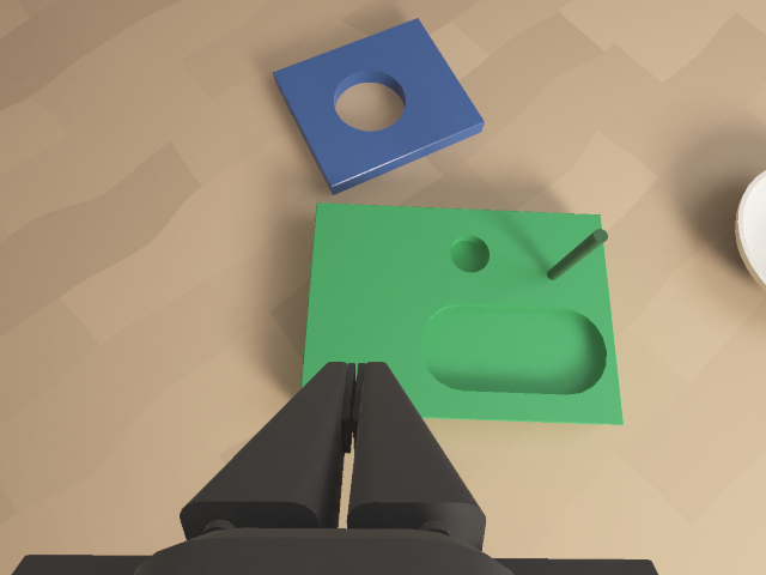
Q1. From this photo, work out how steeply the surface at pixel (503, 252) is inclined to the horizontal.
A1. 0 deg

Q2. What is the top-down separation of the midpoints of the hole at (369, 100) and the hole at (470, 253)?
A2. 12.8 centimeters

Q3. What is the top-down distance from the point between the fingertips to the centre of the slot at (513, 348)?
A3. 8.7 centimeters

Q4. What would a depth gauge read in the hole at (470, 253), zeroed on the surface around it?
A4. 0.8 centimeters

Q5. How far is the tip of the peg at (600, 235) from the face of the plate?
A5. 5.8 centimeters

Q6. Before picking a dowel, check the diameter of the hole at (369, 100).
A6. 4.9 centimeters

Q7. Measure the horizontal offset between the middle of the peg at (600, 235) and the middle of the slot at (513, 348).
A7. 5.0 centimeters

